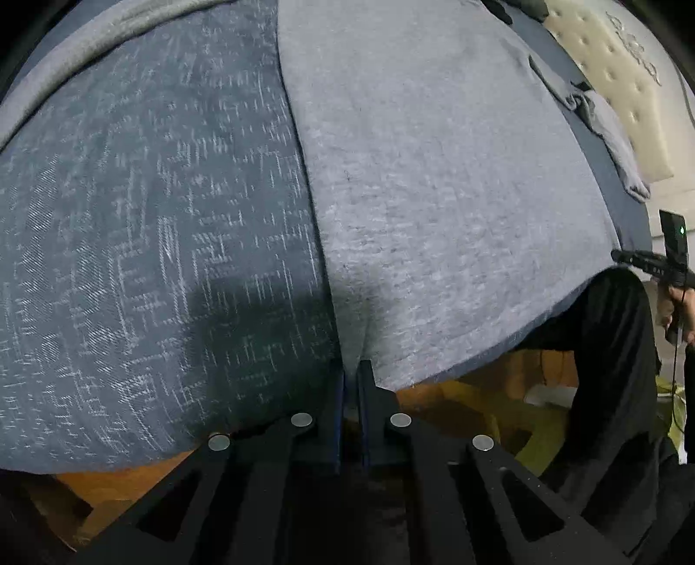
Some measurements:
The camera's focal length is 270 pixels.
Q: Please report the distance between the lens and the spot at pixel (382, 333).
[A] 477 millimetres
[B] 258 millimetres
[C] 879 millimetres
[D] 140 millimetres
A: D
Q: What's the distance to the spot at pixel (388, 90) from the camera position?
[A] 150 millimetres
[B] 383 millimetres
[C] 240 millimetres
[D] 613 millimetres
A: A
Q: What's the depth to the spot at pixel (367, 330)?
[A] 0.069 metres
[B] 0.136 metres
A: B
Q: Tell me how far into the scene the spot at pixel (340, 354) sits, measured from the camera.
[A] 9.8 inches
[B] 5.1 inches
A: B
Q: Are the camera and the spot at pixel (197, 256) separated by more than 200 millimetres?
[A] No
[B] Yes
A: A
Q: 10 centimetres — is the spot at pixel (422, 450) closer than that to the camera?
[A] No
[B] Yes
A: B
